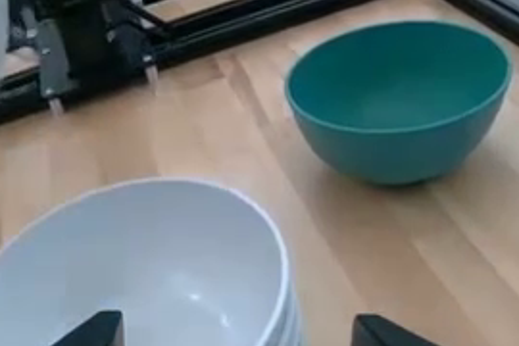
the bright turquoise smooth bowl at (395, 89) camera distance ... 50 centimetres
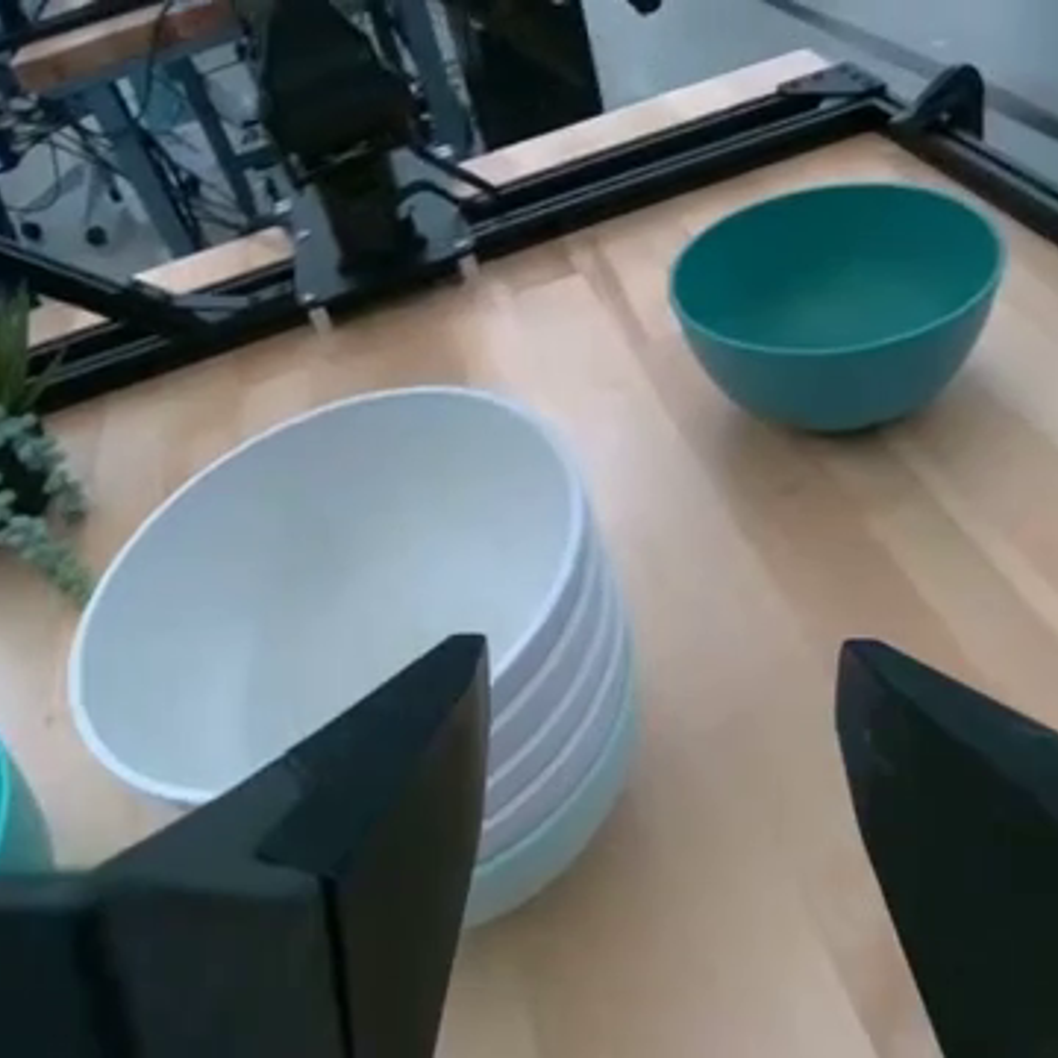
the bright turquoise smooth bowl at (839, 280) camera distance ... 50 centimetres
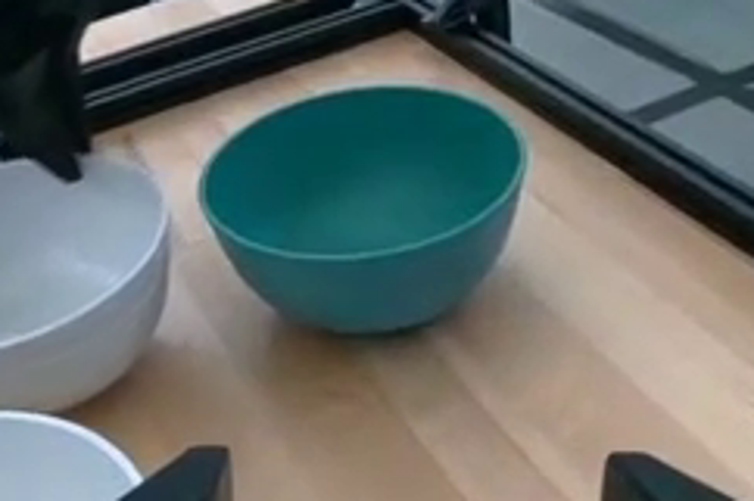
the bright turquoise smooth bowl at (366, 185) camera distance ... 53 centimetres
